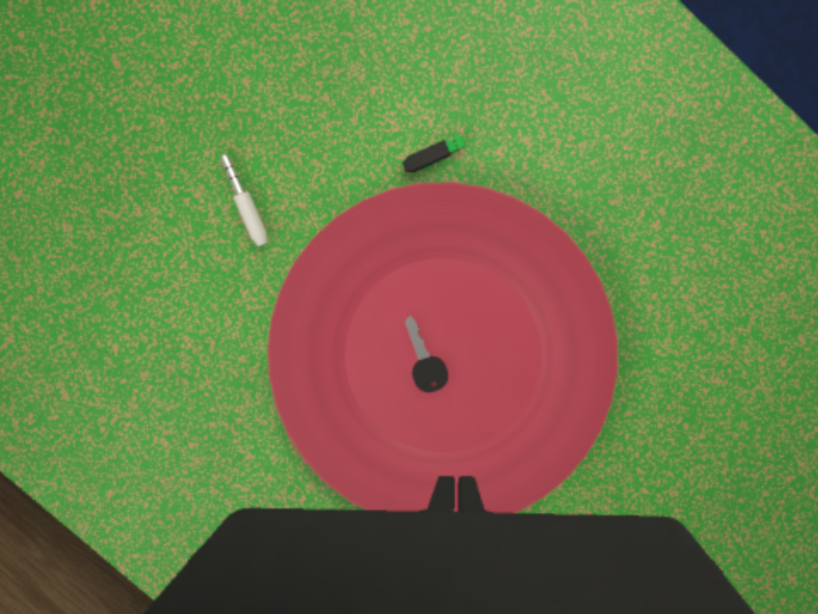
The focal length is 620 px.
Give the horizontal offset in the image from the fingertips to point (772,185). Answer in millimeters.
225 millimetres to the right.
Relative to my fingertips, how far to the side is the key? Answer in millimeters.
24 millimetres to the left.
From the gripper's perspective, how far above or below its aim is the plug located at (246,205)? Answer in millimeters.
99 millimetres up.
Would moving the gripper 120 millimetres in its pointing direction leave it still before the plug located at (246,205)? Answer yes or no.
Yes.
